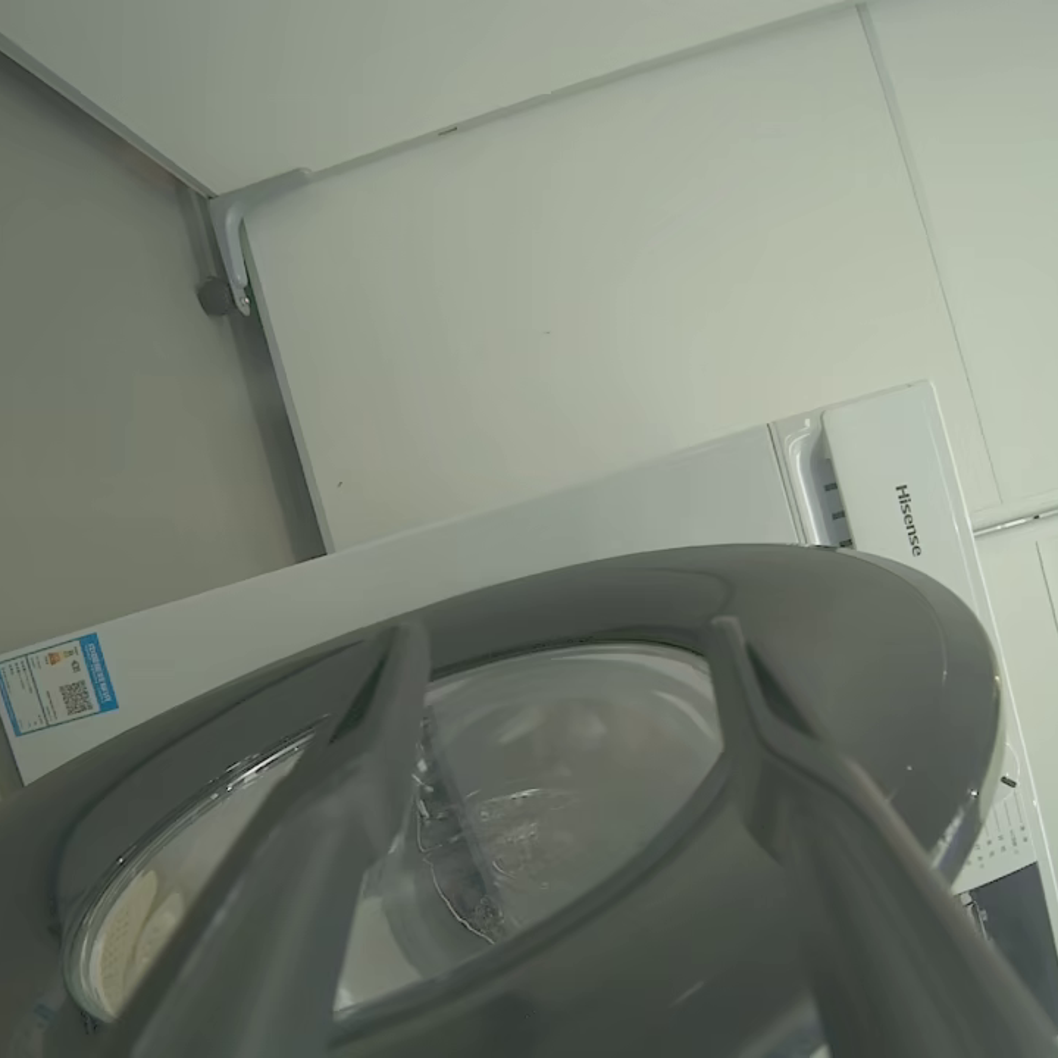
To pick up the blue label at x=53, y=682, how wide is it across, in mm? I'd say 58 mm.
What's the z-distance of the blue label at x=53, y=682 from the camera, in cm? The camera is 51.3 cm from the blue label at x=53, y=682.
